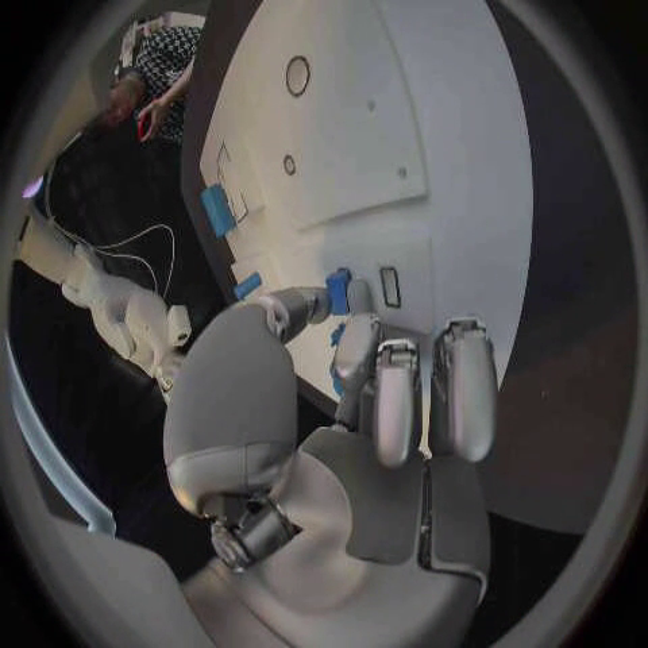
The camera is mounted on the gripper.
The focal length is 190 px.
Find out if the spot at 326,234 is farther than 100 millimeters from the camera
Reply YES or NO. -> YES
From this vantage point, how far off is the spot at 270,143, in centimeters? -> Close to 11.4 centimeters.
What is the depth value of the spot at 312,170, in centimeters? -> 10.5 centimeters, roughly.
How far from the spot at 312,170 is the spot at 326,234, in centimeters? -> Looks like 3.9 centimeters.
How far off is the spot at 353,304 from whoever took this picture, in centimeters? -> I'd estimate 12.2 centimeters.
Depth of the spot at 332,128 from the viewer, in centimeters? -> Approximately 8.1 centimeters.
